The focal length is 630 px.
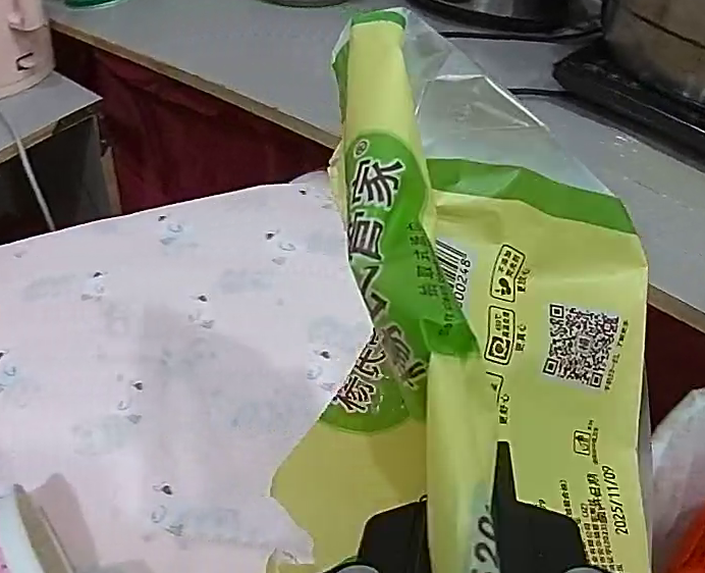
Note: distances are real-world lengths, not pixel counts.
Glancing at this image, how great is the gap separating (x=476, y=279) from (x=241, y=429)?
0.24 meters

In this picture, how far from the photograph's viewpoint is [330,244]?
467mm

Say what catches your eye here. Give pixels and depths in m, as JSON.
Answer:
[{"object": "yellow-green snack bag", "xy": [532, 339], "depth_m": 0.145}]

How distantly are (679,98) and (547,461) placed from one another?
1.765ft

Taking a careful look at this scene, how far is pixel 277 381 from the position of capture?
1.236 ft

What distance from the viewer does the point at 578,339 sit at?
14.8 cm

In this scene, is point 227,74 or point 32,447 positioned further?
point 227,74

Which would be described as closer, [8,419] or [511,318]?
[511,318]

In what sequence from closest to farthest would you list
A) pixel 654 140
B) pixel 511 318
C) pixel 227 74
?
1. pixel 511 318
2. pixel 654 140
3. pixel 227 74

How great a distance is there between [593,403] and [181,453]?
0.850ft

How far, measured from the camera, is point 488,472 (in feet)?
0.32

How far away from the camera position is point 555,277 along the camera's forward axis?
0.15 meters

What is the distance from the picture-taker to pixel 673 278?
414 millimetres

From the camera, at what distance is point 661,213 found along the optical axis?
473 mm

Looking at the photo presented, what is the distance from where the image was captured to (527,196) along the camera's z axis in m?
0.15

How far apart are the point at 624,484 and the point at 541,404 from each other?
1.19 inches

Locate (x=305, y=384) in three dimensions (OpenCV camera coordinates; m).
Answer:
(-0.029, 0.059, 0.375)

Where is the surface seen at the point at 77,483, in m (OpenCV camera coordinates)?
(-0.160, 0.109, 0.321)
